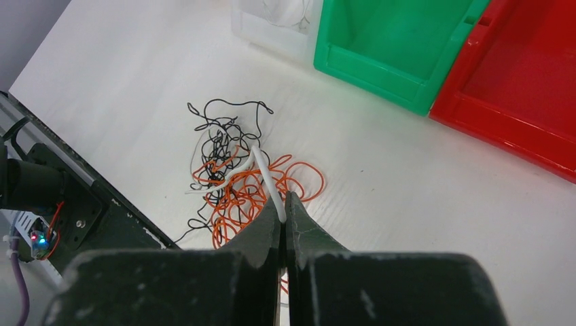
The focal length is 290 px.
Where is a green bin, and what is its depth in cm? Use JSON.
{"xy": [390, 41], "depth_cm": 30.8}
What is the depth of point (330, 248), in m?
0.08
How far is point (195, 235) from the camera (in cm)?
32.5
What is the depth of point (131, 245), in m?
0.35
